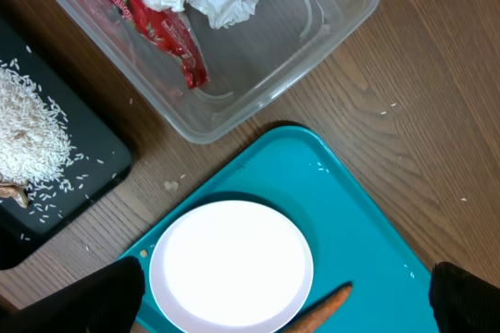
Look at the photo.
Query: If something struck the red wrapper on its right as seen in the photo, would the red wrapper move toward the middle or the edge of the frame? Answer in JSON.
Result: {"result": "the edge"}
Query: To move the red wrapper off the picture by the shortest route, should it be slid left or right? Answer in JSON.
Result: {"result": "left"}
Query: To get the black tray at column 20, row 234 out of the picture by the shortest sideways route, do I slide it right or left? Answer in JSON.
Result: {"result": "left"}
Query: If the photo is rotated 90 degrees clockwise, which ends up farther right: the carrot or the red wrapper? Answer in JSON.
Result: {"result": "the red wrapper"}
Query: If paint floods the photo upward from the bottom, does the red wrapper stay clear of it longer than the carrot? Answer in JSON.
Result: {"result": "yes"}
